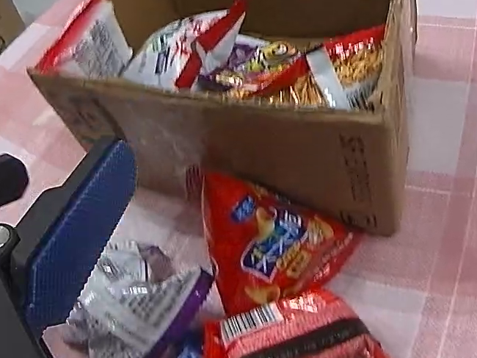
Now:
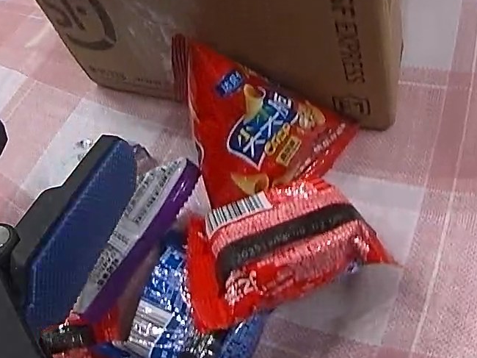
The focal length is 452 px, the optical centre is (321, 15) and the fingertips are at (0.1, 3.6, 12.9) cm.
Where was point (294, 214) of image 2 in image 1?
[304, 328]
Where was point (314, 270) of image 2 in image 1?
out of view
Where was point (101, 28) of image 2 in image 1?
[112, 133]
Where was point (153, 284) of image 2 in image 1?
out of view
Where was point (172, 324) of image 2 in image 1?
out of view
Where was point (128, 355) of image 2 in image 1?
out of view
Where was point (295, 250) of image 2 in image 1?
out of view
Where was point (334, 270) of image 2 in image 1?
out of view
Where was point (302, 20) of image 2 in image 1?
[312, 152]
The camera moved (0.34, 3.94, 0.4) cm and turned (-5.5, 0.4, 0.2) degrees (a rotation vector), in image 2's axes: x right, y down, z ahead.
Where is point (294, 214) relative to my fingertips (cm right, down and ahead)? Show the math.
Same point in image 1: (304, 328)
Lens distortion: too large to triangulate
Depth ≈ 16.9 cm
Right of the camera ≈ -1.1 cm
Down from the camera ≈ 8.0 cm
From the fingertips = (right, down, depth) - fingertips = (-1.1, 8.0, 16.9) - (0.1, 3.6, 12.9) = (-1.2, 4.4, 4.0) cm
If I closed now, would that point be between the fingertips? no
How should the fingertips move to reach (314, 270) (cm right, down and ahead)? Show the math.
Same point in image 1: out of view, so can't triangulate
Depth ≈ 15.2 cm
Right of the camera ≈ -0.3 cm
Down from the camera ≈ 9.7 cm
From the fingertips = (right, down, depth) - fingertips = (-0.3, 9.7, 15.2) - (0.1, 3.6, 12.9) = (-0.4, 6.1, 2.3) cm
If I closed now, would that point be between the fingertips? no
